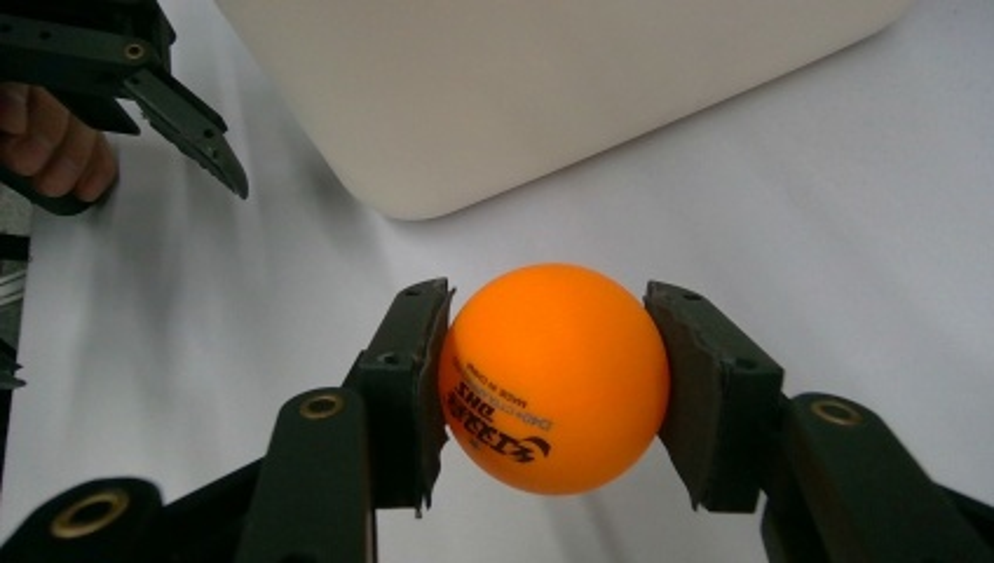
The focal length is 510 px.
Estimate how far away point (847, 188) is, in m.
0.18
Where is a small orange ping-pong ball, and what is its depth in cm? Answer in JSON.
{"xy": [554, 369], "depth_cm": 6.5}
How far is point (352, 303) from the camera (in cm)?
19.1
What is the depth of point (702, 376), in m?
0.07
